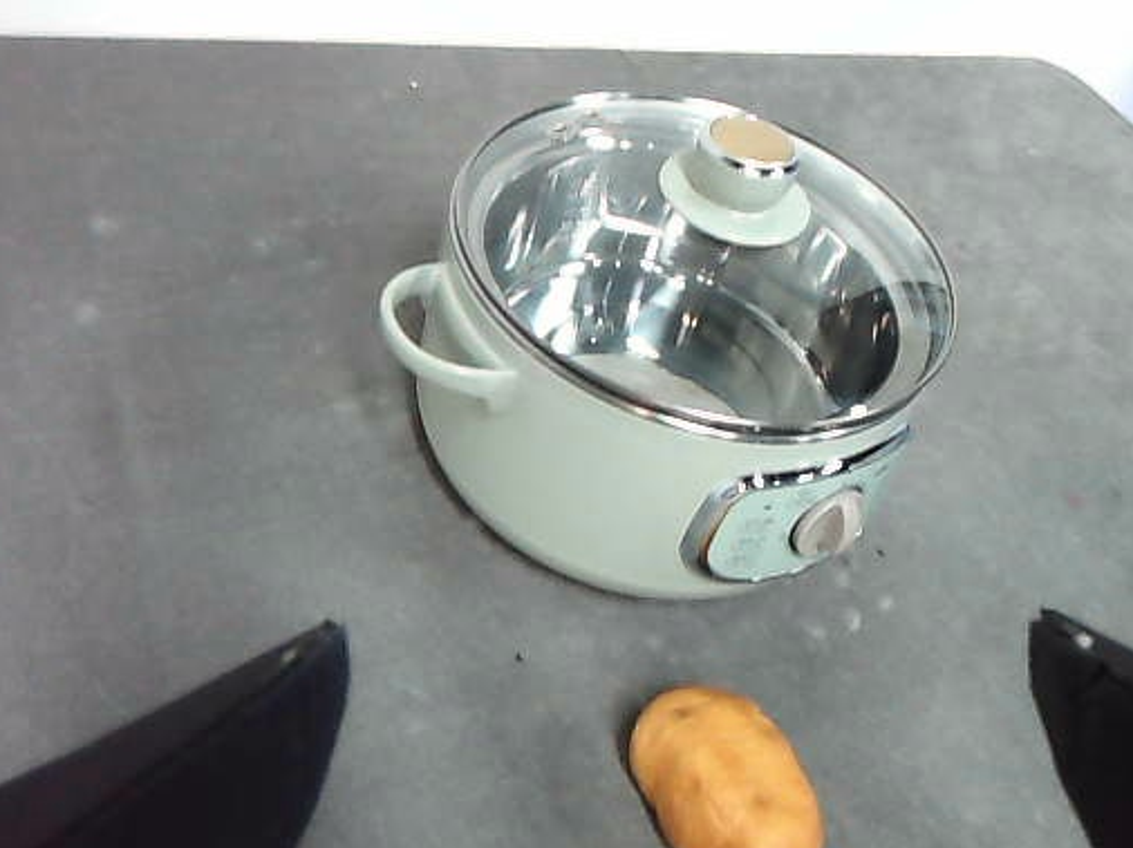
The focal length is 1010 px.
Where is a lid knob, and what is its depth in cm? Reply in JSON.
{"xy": [731, 184], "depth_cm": 43.3}
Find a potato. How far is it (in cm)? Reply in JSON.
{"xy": [726, 788], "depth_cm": 39.3}
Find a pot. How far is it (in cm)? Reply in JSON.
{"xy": [686, 332], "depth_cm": 57.5}
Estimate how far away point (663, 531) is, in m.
0.436
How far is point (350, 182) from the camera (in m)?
0.666
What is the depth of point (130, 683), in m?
0.409
